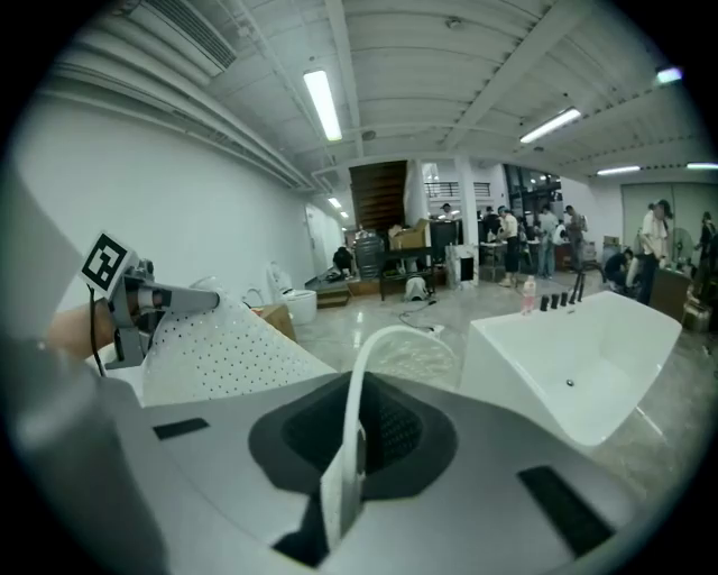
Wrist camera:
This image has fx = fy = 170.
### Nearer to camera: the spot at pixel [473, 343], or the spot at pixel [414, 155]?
The spot at pixel [473, 343].

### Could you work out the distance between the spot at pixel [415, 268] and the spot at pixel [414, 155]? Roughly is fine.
About 232 centimeters.

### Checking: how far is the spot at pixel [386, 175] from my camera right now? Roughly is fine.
About 348 centimeters.

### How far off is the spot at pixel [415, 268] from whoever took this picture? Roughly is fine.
About 347 centimeters.

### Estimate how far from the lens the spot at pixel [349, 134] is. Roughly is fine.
About 206 centimeters.

